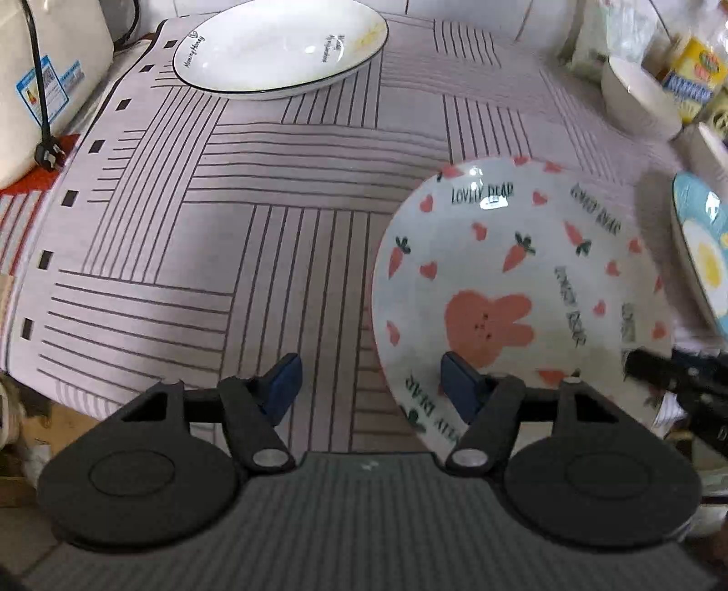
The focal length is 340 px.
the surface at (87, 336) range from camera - 0.145 m
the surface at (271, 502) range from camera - 0.048 m
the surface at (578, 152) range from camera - 0.238 m
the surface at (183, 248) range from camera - 0.171 m
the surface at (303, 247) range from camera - 0.178 m
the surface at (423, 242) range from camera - 0.169 m
